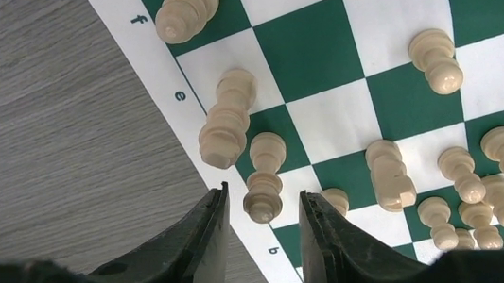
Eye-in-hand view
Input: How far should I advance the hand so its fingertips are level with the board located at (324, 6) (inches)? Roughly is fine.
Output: 2 in
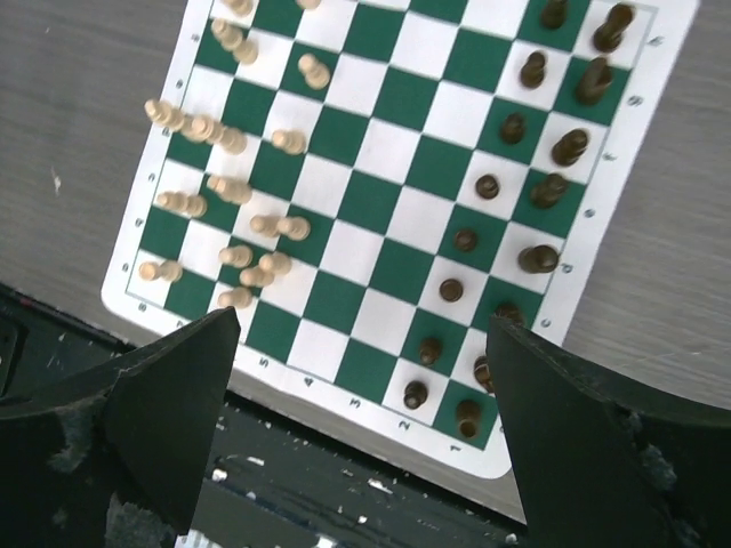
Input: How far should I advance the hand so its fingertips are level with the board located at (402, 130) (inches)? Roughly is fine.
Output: 7 in
